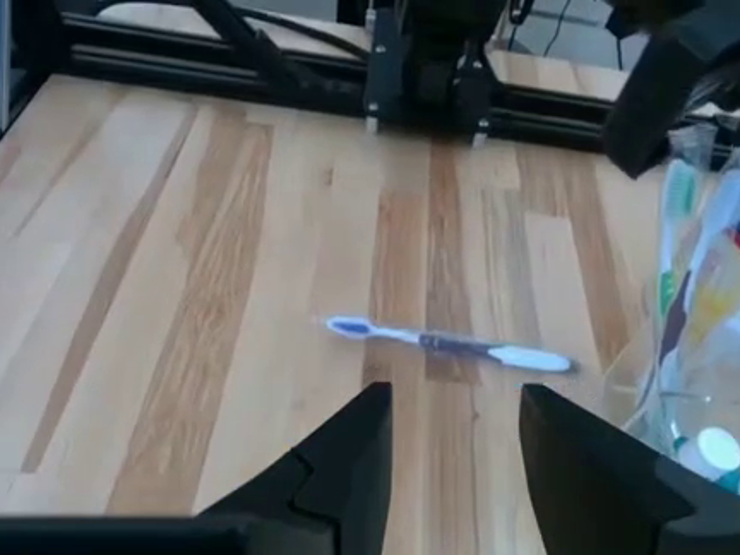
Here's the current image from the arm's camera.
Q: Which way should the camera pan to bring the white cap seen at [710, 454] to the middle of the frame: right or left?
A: Right.
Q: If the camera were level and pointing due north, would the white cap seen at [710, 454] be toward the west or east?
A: East.
